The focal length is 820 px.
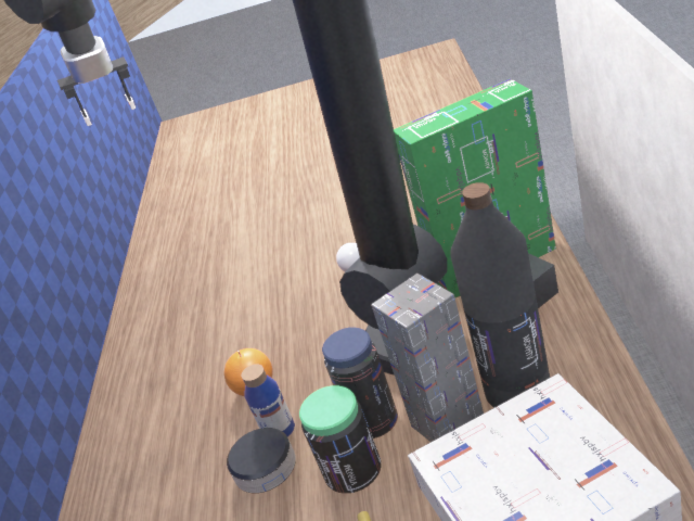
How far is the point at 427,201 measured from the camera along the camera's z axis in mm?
1148

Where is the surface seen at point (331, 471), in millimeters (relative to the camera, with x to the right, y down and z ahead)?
(-19, 252, 981)

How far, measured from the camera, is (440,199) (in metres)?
1.154

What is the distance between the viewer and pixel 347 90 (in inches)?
35.77

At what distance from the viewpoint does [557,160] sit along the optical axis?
2.872 m

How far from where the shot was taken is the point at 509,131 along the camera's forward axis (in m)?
1.143

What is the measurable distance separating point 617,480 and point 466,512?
161 millimetres

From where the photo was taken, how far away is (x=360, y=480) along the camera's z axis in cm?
98.9

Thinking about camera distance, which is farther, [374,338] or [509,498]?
[374,338]

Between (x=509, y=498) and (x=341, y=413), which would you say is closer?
(x=509, y=498)

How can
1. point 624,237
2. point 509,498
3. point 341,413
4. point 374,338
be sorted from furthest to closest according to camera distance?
1. point 624,237
2. point 374,338
3. point 341,413
4. point 509,498

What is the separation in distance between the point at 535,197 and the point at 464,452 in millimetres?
446

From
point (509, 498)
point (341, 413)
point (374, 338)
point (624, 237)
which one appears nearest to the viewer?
point (509, 498)

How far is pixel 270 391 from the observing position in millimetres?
1072

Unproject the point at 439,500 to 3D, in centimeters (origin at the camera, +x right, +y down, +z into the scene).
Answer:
(10.1, 26.2, 89.0)

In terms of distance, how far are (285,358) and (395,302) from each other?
35.6 cm

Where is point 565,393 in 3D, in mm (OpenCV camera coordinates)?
(259, 157, 961)

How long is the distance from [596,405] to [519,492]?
0.200 metres

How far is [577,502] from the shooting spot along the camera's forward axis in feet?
2.757

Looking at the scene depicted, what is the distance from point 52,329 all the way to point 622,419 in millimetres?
821

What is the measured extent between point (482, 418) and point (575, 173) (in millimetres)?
1974

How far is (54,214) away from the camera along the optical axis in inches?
53.43
